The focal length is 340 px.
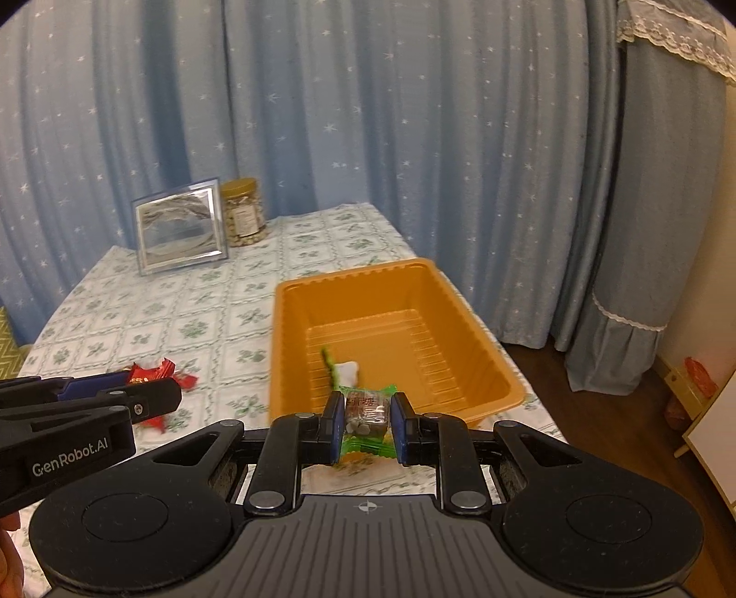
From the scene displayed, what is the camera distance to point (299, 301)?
45.1cm

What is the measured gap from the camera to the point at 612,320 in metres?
1.02

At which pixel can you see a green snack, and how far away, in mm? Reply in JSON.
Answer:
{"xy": [366, 416], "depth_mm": 127}

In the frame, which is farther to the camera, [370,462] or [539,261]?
[539,261]

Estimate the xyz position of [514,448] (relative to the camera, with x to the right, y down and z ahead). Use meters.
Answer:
(0.036, 0.032, 0.074)

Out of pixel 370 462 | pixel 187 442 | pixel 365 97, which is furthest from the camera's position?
pixel 365 97

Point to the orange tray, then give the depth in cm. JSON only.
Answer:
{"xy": [465, 331], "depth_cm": 35.1}

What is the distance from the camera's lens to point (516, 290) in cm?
130.7

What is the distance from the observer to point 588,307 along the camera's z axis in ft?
3.82

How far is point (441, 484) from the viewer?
0.06 metres

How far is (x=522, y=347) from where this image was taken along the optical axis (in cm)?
146.1

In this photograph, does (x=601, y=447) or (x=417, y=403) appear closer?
(x=417, y=403)

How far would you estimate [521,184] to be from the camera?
1059 mm

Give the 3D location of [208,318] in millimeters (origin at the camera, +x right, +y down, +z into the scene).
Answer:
(-249, -1, 502)

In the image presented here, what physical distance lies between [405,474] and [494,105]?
3.305ft

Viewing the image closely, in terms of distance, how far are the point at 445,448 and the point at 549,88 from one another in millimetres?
1244

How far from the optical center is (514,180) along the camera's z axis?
1038mm

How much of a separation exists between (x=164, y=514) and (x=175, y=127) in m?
0.99
